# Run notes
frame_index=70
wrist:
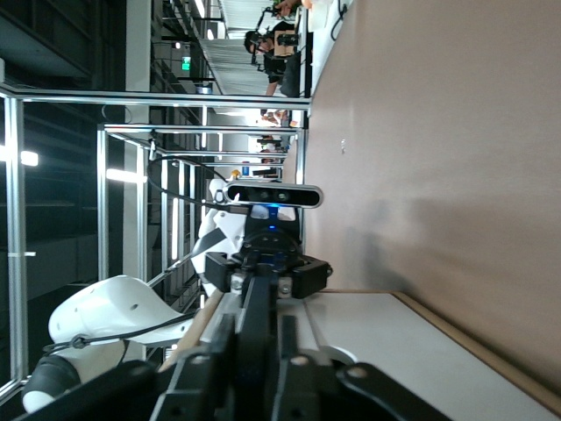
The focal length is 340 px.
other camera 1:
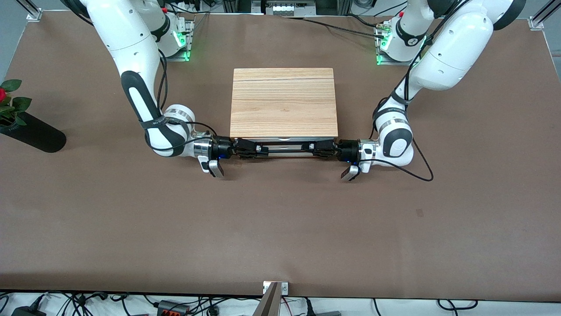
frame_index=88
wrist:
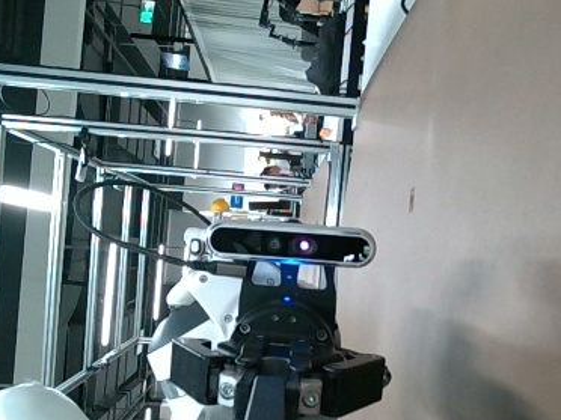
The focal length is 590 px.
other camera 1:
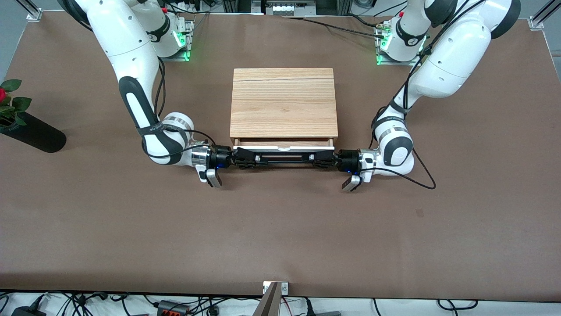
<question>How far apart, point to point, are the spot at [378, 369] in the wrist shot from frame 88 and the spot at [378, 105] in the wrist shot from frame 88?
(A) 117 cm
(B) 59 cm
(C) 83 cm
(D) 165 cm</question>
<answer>C</answer>
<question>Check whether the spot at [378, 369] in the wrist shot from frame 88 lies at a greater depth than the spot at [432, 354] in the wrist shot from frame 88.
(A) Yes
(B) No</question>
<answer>B</answer>
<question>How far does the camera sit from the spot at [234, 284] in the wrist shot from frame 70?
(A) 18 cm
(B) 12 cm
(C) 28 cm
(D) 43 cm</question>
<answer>C</answer>
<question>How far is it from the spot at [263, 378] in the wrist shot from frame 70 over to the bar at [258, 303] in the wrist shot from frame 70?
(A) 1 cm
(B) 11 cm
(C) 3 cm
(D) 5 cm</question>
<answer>D</answer>
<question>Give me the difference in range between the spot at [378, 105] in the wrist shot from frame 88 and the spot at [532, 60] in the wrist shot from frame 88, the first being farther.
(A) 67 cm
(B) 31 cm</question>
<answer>A</answer>
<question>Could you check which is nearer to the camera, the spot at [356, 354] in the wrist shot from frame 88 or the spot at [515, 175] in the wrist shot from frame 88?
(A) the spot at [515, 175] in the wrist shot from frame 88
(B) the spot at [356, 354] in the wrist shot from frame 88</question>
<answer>B</answer>
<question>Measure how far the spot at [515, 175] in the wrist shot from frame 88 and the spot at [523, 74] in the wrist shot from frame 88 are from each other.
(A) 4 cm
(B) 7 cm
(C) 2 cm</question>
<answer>B</answer>
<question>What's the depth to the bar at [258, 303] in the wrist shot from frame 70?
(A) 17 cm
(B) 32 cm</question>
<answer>A</answer>
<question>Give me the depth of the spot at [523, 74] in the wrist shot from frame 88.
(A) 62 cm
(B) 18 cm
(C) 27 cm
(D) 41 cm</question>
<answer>D</answer>
